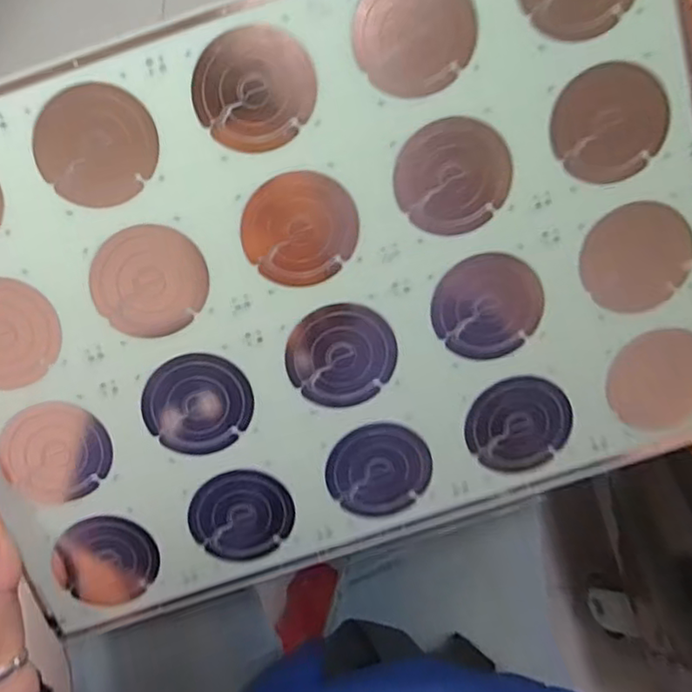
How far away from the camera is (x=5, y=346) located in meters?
0.33

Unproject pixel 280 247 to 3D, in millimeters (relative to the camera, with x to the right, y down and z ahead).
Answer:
(-36, -55, 343)

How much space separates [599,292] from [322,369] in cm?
16.5

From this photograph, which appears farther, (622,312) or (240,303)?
(622,312)

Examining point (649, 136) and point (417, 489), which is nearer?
point (649, 136)

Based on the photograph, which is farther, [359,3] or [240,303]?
[240,303]

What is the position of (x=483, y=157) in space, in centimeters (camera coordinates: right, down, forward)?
(7.2, -10.3, 34.7)

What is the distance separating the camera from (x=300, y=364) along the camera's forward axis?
37.6 cm

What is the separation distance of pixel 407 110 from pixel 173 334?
17.7cm

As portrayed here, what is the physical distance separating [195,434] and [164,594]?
11.2cm

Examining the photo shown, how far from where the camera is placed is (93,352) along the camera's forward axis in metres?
0.34

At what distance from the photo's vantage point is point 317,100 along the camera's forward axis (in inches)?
12.49

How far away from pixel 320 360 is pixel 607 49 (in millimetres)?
226

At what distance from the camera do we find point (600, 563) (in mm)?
971

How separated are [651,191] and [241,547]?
0.32m

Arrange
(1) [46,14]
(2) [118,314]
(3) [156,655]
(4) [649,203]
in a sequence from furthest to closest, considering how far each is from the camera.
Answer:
(1) [46,14] → (3) [156,655] → (4) [649,203] → (2) [118,314]

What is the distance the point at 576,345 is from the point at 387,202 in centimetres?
14.5

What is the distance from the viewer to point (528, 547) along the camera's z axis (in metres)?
0.60

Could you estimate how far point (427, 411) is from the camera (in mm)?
405

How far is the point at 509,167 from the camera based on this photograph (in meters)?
0.35

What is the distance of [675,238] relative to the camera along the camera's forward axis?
0.39m

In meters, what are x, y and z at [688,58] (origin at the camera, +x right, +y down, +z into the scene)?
(0.176, -0.153, 0.347)

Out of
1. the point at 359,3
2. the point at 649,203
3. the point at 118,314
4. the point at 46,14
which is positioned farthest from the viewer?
the point at 46,14
